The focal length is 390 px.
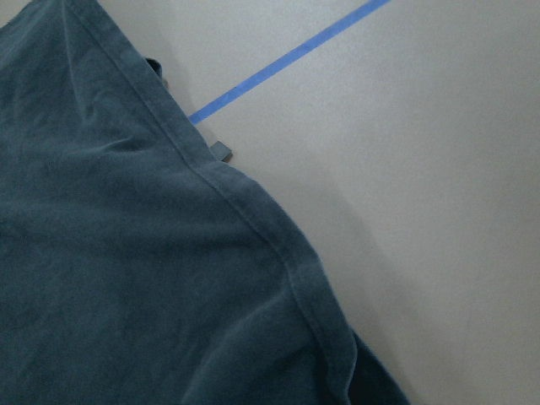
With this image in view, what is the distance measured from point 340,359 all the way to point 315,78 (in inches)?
7.77

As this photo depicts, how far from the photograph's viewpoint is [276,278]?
0.771 feet

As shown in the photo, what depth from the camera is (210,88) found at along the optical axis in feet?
1.040

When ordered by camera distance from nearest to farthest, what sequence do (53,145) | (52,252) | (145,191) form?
(145,191), (52,252), (53,145)

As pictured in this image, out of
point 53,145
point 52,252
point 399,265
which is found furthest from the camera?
point 53,145

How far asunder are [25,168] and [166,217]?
161mm

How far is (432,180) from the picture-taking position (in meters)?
0.253

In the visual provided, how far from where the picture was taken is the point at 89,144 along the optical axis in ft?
1.027

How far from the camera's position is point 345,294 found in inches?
9.73

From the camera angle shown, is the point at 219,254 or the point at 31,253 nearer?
the point at 219,254

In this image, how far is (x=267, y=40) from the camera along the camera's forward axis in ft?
1.034

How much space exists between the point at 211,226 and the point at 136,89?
14.3 cm

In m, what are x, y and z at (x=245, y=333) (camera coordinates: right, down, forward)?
(-0.015, 0.078, 0.228)

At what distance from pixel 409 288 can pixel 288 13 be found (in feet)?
0.760

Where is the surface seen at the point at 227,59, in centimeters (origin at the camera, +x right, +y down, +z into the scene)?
(-3.6, -11.6, 32.0)

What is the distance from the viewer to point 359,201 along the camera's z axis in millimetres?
261

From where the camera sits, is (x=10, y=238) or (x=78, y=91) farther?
(x=78, y=91)

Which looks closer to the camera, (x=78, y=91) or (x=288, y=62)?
(x=288, y=62)

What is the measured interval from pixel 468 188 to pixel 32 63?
39.7 cm

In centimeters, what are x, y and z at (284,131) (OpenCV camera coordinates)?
(1.0, -5.2, 28.9)

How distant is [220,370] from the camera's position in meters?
0.226

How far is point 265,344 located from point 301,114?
16.3cm

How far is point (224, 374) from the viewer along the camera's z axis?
0.737 feet
